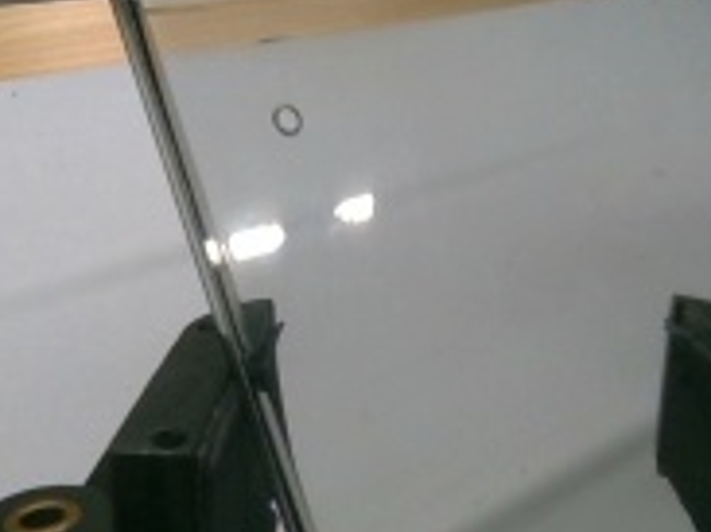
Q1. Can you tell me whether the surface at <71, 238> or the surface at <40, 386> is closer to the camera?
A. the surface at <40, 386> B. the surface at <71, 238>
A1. A.

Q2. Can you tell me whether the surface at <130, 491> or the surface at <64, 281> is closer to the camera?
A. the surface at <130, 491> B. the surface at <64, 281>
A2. A.

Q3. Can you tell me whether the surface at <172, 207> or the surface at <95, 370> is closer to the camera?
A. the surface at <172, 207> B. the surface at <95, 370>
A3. B.

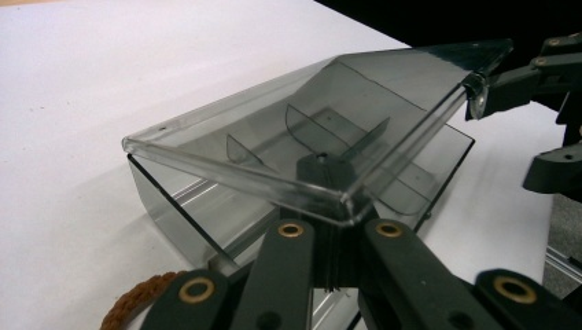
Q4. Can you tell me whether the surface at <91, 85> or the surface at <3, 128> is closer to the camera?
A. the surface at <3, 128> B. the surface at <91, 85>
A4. A.

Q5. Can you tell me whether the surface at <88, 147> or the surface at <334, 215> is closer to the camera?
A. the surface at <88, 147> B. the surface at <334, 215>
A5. B.

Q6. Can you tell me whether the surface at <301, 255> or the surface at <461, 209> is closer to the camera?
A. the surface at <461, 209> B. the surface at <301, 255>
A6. B.

